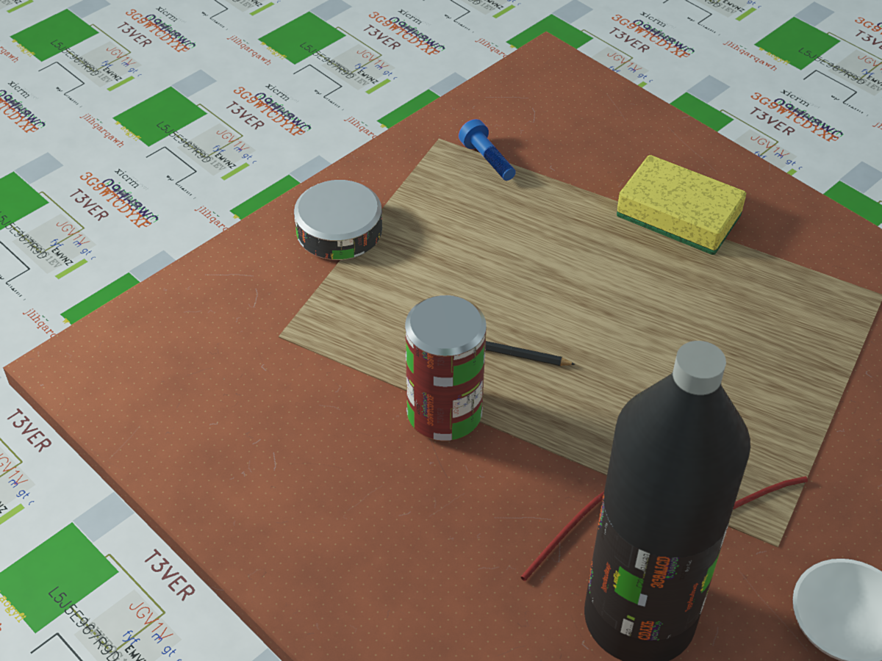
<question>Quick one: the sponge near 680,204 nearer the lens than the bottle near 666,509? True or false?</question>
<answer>false</answer>
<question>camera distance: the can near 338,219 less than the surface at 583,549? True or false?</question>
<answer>false</answer>
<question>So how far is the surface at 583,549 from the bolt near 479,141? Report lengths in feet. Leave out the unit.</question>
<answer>1.6</answer>
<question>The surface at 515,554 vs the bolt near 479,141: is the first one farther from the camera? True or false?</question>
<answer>false</answer>
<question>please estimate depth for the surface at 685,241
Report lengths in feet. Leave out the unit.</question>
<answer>4.3</answer>
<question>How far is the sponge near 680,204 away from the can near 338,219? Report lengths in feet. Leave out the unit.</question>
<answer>1.1</answer>
